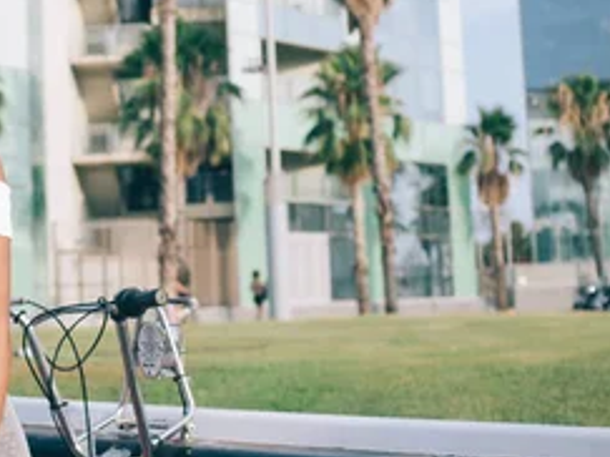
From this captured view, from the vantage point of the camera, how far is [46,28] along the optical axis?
4250 cm

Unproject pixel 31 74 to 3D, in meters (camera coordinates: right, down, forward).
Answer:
(-8.83, -5.00, 40.96)

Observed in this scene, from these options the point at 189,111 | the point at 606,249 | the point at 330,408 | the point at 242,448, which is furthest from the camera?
the point at 606,249

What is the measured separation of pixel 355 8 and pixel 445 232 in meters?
17.2

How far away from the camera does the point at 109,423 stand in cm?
353

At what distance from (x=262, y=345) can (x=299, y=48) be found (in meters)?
32.7

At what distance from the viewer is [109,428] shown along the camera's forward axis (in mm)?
3590

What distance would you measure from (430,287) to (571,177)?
7.91 metres

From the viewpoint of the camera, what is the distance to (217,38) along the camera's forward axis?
147 ft

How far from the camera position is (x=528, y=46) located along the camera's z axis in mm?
51431

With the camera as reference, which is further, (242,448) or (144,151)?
(144,151)

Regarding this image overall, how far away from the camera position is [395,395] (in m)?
10.5

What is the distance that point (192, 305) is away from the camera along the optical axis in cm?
337

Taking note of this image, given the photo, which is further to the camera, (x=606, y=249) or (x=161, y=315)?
(x=606, y=249)

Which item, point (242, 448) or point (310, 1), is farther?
point (310, 1)

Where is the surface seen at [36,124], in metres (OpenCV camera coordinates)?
(-8.65, -3.35, 40.92)

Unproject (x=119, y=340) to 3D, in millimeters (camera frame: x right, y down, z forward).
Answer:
(-509, 308, 3531)

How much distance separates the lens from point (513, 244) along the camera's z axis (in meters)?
61.4

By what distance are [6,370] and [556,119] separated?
174 ft

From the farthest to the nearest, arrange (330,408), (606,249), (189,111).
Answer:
1. (606,249)
2. (189,111)
3. (330,408)

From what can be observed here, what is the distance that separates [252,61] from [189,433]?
4328 cm

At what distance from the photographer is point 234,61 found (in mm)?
45424

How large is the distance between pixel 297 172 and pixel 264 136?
296cm
